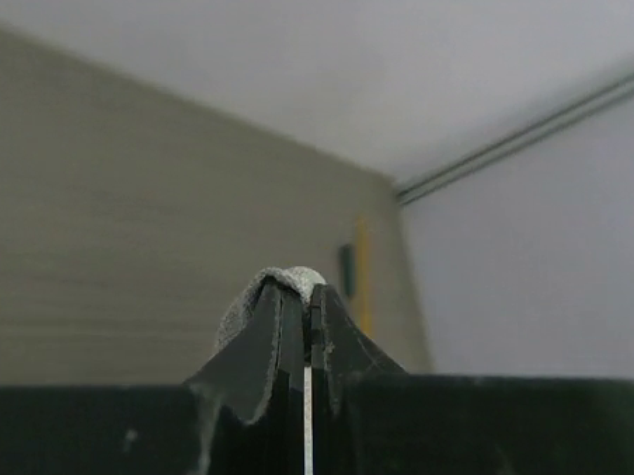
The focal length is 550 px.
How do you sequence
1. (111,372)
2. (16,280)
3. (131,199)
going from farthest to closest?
(131,199)
(111,372)
(16,280)

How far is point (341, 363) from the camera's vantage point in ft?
0.29

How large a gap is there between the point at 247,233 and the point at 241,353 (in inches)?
24.61

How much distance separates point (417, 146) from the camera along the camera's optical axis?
0.92 metres

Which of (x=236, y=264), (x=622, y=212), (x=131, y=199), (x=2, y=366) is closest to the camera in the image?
(x=2, y=366)

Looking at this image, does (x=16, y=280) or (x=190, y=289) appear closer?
(x=16, y=280)

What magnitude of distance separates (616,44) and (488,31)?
0.661ft

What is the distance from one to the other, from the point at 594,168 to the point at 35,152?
758 mm

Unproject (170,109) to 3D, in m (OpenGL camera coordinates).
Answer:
(-0.186, 0.162, -0.694)

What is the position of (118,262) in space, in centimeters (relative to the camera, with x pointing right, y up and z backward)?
(-20.4, -2.6, -56.6)

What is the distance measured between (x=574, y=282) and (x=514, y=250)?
10.9 cm

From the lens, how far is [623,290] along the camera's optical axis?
770mm

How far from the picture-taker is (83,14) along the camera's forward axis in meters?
0.57

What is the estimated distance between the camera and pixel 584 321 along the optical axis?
798 millimetres

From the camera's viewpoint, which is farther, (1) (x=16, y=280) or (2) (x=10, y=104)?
(2) (x=10, y=104)

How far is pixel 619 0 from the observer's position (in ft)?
2.17

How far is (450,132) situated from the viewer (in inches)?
34.97

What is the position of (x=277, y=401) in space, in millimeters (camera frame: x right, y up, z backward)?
(-5, -22, -74)

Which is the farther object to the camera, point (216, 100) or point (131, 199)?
point (216, 100)

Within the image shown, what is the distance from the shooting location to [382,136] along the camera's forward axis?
87.2cm

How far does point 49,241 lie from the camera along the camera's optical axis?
52.1 cm

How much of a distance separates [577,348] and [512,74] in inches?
15.89

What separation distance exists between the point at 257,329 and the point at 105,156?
0.55 m
